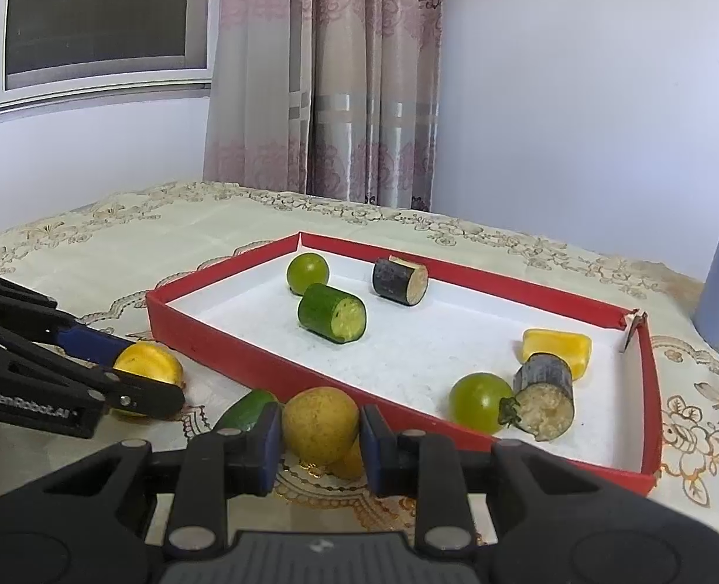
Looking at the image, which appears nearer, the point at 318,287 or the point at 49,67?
the point at 318,287

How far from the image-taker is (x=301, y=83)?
0.904 meters

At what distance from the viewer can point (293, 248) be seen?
1.344 ft

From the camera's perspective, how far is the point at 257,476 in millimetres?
83

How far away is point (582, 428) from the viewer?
0.719 ft

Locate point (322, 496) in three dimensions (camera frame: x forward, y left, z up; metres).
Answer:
(0.178, 0.015, -0.091)

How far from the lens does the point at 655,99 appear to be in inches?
30.35

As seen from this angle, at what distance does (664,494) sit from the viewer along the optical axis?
172 millimetres

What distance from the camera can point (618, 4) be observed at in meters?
0.750

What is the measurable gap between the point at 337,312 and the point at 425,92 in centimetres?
113.2

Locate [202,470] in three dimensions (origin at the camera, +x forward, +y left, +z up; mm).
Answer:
(73, 29, -33)

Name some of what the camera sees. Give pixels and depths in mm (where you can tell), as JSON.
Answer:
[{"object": "round yellow-brown fruit", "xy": [322, 422], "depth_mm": 124}, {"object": "red tray", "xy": [211, 332], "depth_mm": 235}, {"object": "window", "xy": [99, 1]}]

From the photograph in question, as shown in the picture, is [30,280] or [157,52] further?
[157,52]

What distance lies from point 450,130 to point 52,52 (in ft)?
3.724

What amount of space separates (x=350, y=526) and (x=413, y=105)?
112.3 cm

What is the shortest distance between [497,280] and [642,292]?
0.750ft

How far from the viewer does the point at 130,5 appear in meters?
0.793

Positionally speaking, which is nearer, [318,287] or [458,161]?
[318,287]
